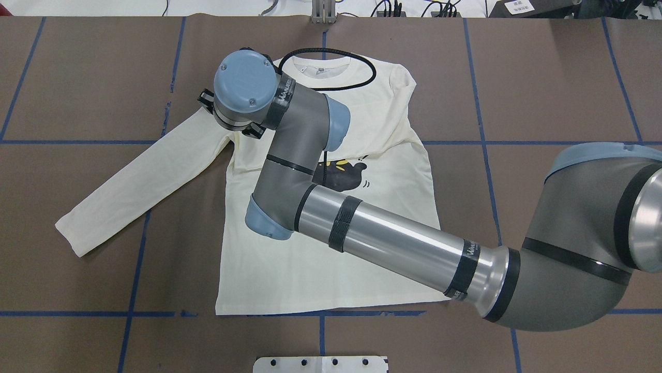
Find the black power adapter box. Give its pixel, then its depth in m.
(527, 9), 1.116 m
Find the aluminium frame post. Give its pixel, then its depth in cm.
(323, 11), 98.9 cm
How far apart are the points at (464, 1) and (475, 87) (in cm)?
43.0
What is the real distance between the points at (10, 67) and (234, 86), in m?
0.924
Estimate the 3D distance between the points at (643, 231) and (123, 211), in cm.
91.7
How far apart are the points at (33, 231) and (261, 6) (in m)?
0.907
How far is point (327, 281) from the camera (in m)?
0.779
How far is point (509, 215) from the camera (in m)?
0.835
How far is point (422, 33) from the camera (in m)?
1.028
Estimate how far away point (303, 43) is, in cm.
101.7
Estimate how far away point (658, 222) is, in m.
0.350
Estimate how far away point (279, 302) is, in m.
0.763
